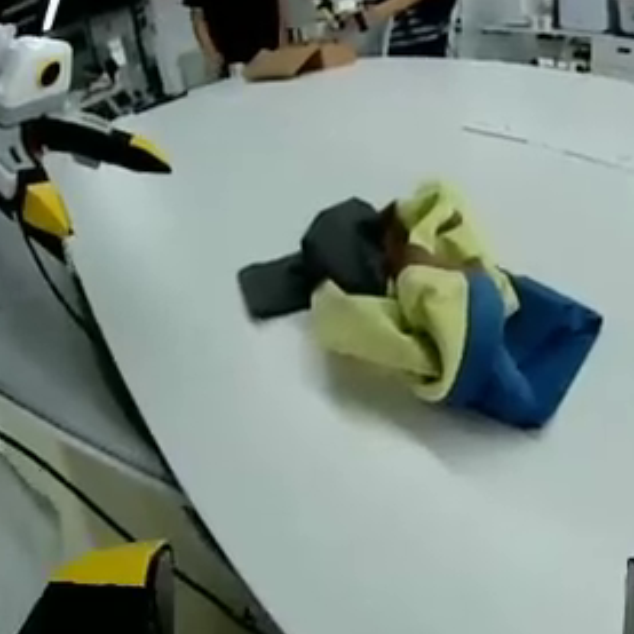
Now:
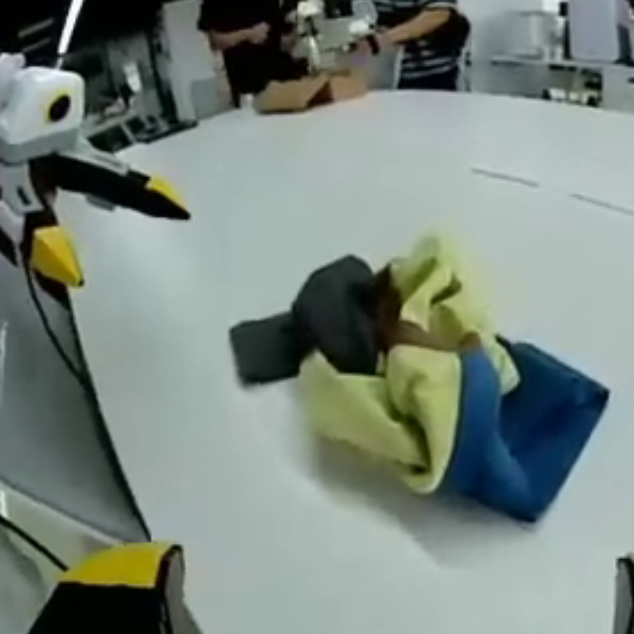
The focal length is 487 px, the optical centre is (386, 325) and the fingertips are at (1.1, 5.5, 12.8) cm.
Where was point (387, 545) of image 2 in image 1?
[397, 453]
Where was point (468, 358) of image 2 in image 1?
[473, 279]
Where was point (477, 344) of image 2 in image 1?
[480, 268]
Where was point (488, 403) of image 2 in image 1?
[493, 322]
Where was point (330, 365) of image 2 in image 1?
[341, 290]
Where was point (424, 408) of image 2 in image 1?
[435, 320]
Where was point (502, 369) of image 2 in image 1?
[504, 292]
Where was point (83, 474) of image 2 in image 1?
[96, 407]
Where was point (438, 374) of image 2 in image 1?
[447, 289]
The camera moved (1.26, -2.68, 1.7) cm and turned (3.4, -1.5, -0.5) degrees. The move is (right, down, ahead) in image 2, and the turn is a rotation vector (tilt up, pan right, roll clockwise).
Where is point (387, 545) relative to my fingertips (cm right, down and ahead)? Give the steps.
Match in image 1: (397, 453)
Lens distortion: too large to triangulate
Estimated depth ~ 22.4 cm
Right of the camera ~ 0.1 cm
Down from the camera ~ 11.0 cm
From the fingertips = (right, down, depth) - fingertips = (0.1, 11.0, 22.4) - (1.1, 5.5, 12.8) = (-1.0, 5.5, 9.6) cm
If I closed now, would that point be between the fingertips? no
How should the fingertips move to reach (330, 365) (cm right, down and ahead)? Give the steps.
Match in image 1: (341, 290)
Lens distortion: small
Corrected for the turn = (341, 290) rotated by (-3.4, 1.5, 0.5) degrees = (354, 319)
Shift in y = 319 - 365 = -46 px
Pixels from centre = 319 - 325 = -6 px
Depth = (focal length * move down - pixels from centre * move ahead) / shift = (487 * (-2.68) - (-6) * 1.7) / (-46) = (-1305.16 - (-10.2)) / (-46) = -1294.96 / (-46) = 28.2 cm
Right of the camera = (x - centre x) * depth / focal length = (330 - 386) * 28.2 / 487 = -3.2 cm
Down from the camera = (y - centre y) * depth / focal length = (365 - 325) * 28.2 / 487 = 2.3 cm
From the fingertips = (right, down, depth) - fingertips = (-3.2, 2.3, 28.2) - (1.1, 5.5, 12.8) = (-4.3, -3.2, 15.4) cm
If I closed now, would that point be between the fingertips? no
